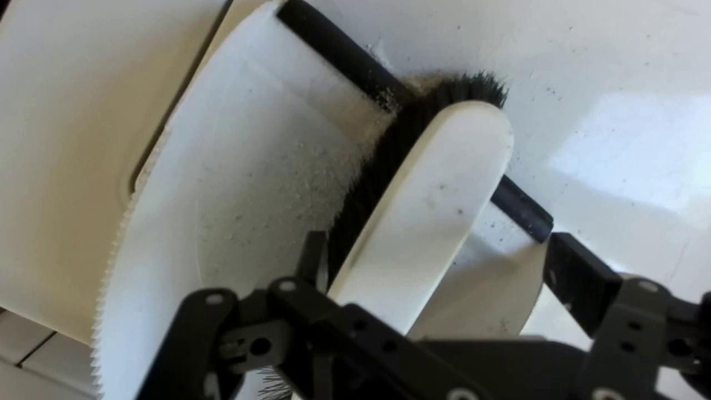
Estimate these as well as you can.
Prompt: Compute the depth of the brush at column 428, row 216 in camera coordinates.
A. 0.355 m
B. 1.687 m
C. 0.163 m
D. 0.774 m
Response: C. 0.163 m

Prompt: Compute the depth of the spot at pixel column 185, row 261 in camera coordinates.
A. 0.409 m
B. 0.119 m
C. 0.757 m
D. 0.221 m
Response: D. 0.221 m

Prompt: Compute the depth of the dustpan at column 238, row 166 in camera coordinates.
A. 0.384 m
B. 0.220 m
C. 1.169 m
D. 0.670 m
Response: B. 0.220 m

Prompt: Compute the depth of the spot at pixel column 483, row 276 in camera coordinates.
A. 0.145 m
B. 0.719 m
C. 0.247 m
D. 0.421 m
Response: C. 0.247 m

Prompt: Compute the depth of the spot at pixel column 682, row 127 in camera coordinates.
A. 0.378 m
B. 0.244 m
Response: B. 0.244 m

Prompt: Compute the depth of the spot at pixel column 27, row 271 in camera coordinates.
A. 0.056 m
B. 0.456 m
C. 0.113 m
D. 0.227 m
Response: D. 0.227 m

